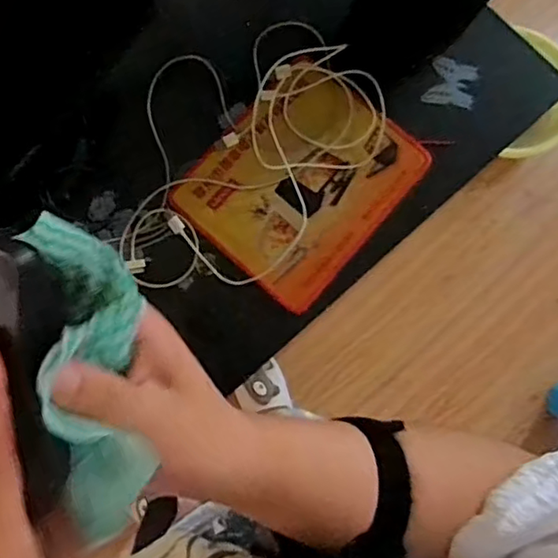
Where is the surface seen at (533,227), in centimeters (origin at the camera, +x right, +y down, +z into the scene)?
(67.2, -15.1, 172.6)

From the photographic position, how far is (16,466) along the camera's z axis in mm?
223

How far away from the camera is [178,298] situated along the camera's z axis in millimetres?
700

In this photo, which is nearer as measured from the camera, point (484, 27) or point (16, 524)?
point (16, 524)

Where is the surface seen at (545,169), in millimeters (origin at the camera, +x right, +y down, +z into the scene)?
(693, -300, 1682)

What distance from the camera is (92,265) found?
0.848 ft

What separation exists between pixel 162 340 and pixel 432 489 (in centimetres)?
17.8

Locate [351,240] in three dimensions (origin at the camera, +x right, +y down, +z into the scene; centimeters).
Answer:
(8.2, -4.9, 73.2)

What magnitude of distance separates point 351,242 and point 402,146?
0.137 m

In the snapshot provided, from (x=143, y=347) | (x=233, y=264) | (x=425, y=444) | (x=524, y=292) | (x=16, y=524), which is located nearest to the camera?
(x=16, y=524)

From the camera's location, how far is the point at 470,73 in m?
0.769

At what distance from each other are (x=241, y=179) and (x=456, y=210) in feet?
3.351

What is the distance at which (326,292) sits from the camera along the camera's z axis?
0.728m

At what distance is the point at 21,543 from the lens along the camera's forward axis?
22.5 centimetres

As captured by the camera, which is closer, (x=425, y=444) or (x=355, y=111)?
(x=425, y=444)

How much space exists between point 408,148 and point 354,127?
7.4cm

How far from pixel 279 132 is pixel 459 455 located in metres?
0.460

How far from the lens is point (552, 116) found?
62.30 inches

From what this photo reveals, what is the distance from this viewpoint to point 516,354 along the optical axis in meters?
1.607

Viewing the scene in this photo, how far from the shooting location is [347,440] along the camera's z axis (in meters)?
0.339

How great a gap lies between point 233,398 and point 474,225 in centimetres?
77.4

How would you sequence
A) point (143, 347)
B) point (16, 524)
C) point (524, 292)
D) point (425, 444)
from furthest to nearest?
1. point (524, 292)
2. point (425, 444)
3. point (143, 347)
4. point (16, 524)

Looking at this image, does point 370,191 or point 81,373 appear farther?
point 370,191
